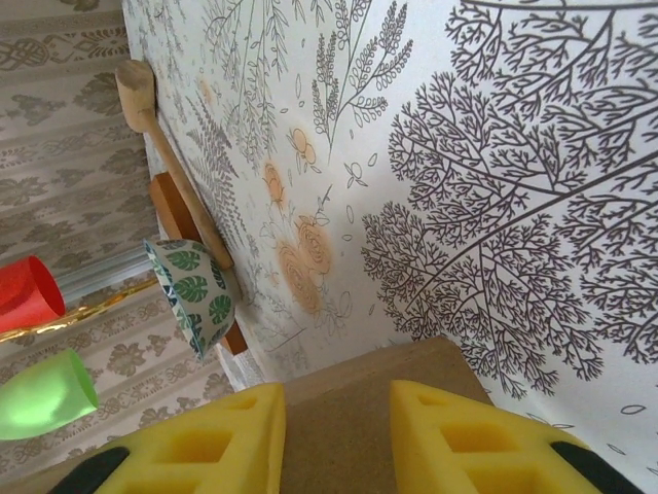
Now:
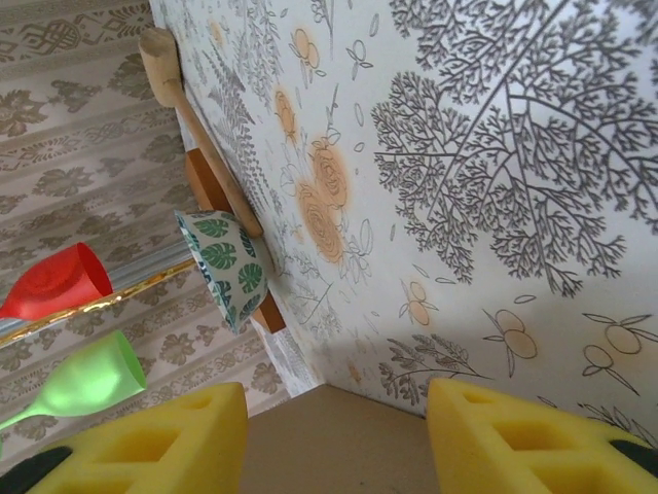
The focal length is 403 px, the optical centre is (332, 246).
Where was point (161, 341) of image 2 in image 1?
[109, 351]
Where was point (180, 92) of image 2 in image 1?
[153, 119]
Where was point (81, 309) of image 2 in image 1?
[34, 330]
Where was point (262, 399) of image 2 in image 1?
hidden
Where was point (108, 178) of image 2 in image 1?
[63, 188]
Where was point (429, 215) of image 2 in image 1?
[407, 308]
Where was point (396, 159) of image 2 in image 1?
[381, 258]
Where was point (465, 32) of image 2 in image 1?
[450, 199]
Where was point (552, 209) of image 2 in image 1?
[508, 338]
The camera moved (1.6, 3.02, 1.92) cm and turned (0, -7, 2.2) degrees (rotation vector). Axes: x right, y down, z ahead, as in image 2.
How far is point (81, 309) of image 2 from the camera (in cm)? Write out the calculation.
In image 1: (34, 330)
Lens distortion: small
Without the rotation = (34, 330) rotated by (0, 7, -2.2) degrees = (107, 333)
Shift in x = 107 − 81 = 26 px
Pixels from centre = 107 − 332 = -225 px
Depth = (focal length × move right − pixels from centre × move ahead) ÷ shift = (403 × 1.6 − (-225) × 1.92) ÷ 26 = (644.8 − (-432)) ÷ 26 = 1076.8 ÷ 26 = 41.4 cm
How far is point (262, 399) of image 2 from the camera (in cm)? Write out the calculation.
In image 1: hidden, so can't triangulate
Estimated depth ≈ 82.2 cm
